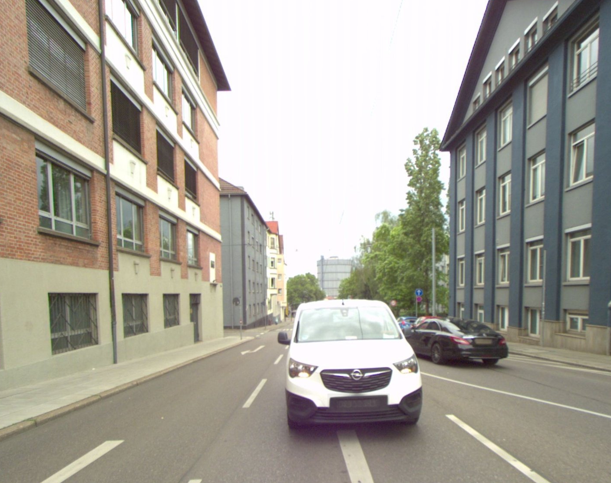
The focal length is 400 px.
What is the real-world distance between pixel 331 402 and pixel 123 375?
8.68 meters

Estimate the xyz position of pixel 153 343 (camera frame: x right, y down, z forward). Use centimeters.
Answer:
(-623, 417, 1566)

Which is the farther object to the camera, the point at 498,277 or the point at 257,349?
the point at 498,277

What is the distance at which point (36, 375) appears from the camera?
29.1 ft

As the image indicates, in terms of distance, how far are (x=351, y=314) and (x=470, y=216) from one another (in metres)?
22.7

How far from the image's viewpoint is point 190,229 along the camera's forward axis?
22.2 meters

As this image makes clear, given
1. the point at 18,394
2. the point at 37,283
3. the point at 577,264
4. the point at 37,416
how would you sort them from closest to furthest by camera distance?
the point at 37,416 < the point at 18,394 < the point at 37,283 < the point at 577,264

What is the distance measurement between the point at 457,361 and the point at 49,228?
1125cm

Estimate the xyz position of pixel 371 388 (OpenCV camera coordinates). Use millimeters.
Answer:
(751, 1688, 4305)

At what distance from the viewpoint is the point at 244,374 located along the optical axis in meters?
11.2

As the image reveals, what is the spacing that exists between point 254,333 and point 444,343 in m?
25.2

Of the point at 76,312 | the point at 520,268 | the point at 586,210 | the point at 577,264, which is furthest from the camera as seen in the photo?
the point at 520,268

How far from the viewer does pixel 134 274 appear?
576 inches

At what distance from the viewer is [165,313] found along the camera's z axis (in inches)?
701

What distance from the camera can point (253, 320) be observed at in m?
43.6

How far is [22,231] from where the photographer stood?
30.4ft

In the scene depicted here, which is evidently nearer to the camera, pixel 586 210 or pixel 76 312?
pixel 76 312

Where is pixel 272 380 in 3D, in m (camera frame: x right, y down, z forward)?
(-0.85, 3.58, 9.70)

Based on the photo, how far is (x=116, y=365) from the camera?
490 inches

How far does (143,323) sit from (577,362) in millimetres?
15842

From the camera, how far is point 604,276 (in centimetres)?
1384

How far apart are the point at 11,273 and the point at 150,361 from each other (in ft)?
21.8

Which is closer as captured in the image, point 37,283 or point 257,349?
point 37,283
